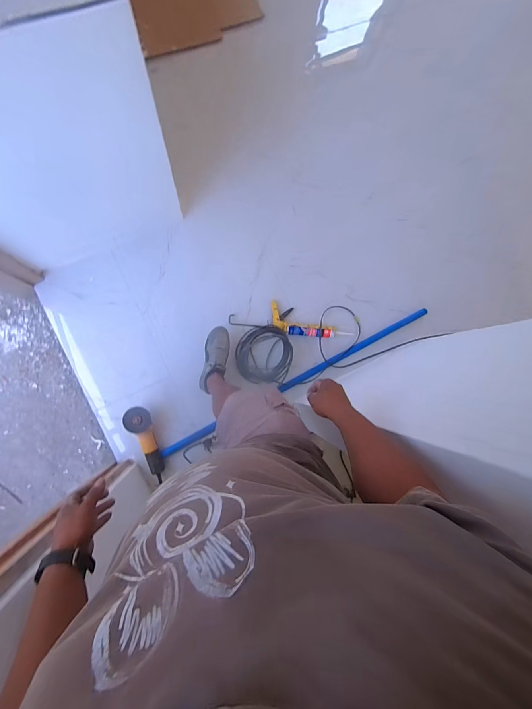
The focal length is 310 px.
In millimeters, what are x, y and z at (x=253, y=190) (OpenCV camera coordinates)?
(-57, -749, 1414)

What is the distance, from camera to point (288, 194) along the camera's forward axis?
1449 mm

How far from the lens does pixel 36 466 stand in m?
1.302

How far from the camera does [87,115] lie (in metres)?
0.745

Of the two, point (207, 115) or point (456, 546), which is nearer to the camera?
point (456, 546)

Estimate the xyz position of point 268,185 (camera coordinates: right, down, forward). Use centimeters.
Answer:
(1.0, -77.5, 142.5)

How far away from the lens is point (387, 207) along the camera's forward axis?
1492 millimetres

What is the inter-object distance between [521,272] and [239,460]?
1.678 metres

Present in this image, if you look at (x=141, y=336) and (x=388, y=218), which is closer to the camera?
(x=141, y=336)

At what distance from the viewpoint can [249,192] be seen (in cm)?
141.2

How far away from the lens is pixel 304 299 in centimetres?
141.0

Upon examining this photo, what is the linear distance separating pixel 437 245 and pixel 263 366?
40.26 inches

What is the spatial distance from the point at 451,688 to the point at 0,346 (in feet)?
5.469

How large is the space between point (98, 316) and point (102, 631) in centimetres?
125.2

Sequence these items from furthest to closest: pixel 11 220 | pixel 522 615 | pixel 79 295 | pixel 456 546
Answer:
pixel 79 295 > pixel 11 220 > pixel 456 546 > pixel 522 615

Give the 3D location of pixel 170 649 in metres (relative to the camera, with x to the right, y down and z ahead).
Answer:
(-0.062, 0.192, 0.201)

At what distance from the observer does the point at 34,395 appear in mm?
1305

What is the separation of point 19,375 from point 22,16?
1.193 meters

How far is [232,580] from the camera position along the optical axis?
23.2 centimetres

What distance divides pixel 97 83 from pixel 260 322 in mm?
877

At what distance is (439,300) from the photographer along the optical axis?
58.12 inches

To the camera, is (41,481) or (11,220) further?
(41,481)

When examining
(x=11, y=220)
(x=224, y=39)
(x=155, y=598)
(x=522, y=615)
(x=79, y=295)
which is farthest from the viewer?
(x=224, y=39)
